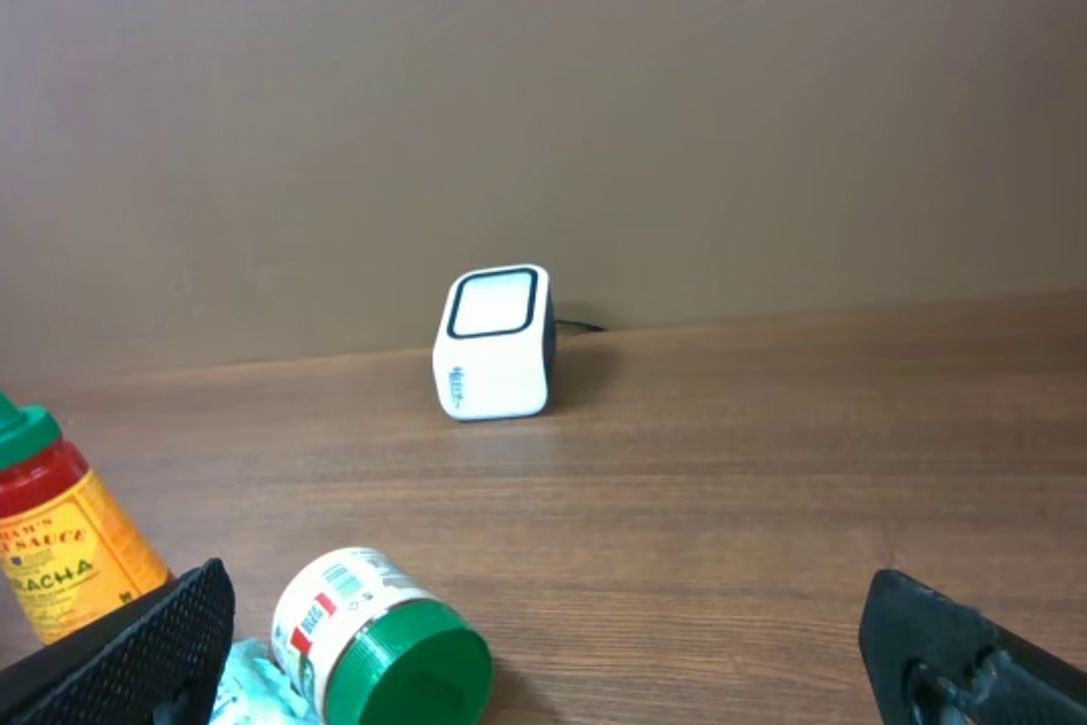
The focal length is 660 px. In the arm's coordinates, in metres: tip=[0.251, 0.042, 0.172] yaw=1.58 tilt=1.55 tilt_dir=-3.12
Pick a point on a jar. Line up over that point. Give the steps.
Jar: pixel (381, 655)
Going straight down, the gripper lands: below the image
Offset right in the image ≈ -0.083 m
Offset up in the image ≈ 0.098 m
Image right, in the arm's axes = (cos(yaw), sin(yaw)) = (cos(1.58), sin(1.58)) = (-0.009, 1.000)
Image up, in the arm's axes = (-sin(yaw), cos(yaw)) = (-1.000, -0.009)
Move = offset right · image right + offset up · image up = -0.083 · (-0.009, 1.000) + 0.098 · (-1.000, -0.009) = (-0.097, -0.084) m
Target = tip + move = (0.251, 0.042) + (-0.097, -0.084) = (0.154, -0.042) m
Distance to move = √((-0.097)² + (-0.084)²) = 0.128 m
Lined up before moving (within 0.02 m)? 0.128 ≥ 0.02, so no
